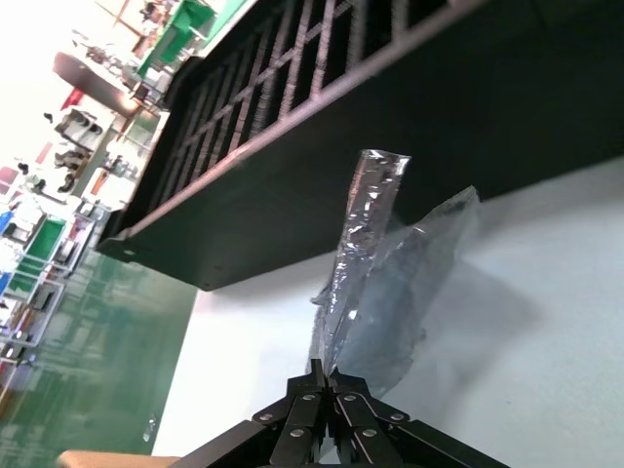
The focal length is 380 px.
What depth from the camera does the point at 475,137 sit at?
0.788ft

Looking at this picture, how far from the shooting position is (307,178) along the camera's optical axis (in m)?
0.298

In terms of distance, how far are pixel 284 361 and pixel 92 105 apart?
27.381 feet

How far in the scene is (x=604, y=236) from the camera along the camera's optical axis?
226 mm

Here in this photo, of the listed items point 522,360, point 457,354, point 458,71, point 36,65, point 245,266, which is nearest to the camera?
point 458,71

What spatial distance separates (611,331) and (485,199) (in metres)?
0.122

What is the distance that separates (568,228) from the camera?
24.2 cm

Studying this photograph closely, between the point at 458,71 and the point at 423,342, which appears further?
the point at 423,342

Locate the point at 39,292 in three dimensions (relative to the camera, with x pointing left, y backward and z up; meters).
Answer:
(4.020, -5.637, -0.891)

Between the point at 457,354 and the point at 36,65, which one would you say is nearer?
the point at 457,354

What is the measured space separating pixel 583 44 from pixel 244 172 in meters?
0.220

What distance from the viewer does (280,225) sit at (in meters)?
0.367

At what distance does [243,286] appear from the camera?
49.9 centimetres

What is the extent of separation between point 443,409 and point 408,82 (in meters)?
0.205

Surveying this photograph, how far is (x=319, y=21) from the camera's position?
391mm

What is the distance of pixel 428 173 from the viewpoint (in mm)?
275

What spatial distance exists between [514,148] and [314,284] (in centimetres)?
22.7

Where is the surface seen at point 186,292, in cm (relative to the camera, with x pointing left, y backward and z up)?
(89.9, -280.0, -44.6)

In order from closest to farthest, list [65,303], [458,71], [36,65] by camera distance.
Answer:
[458,71]
[65,303]
[36,65]

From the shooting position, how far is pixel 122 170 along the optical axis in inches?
240.07

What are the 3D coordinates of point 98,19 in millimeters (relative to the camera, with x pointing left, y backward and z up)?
(3712, -6671, 3759)

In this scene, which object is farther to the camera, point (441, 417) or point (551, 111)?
point (441, 417)

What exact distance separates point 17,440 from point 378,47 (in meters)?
5.688
